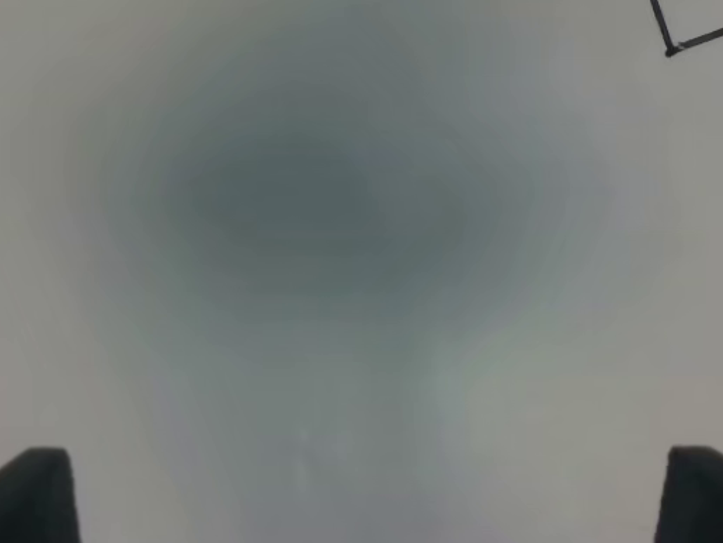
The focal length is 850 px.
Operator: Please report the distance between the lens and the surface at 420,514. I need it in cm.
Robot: 31.2 centimetres
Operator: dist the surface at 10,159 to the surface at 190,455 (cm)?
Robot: 12.7 centimetres
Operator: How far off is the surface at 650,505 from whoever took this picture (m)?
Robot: 0.308 metres
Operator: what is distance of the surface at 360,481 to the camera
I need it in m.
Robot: 0.312 metres
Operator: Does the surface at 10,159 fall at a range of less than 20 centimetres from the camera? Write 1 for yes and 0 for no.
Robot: 0
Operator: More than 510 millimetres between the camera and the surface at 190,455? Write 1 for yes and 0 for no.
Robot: 0
